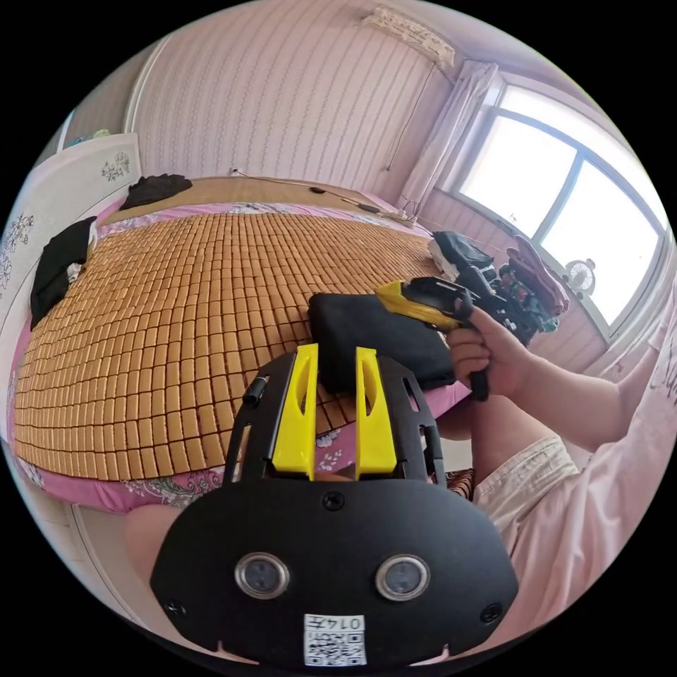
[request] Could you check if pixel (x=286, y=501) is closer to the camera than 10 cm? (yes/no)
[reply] yes
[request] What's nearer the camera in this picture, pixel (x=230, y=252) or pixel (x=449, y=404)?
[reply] Pixel (x=449, y=404) is in front.
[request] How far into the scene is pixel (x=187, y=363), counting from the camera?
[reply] Roughly 25.6 cm.
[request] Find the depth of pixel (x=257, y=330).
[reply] About 33.5 cm from the camera.
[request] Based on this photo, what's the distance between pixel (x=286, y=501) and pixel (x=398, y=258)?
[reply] Roughly 85.8 cm in a straight line.
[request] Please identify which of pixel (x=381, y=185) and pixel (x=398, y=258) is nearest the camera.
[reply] Should be pixel (x=398, y=258).
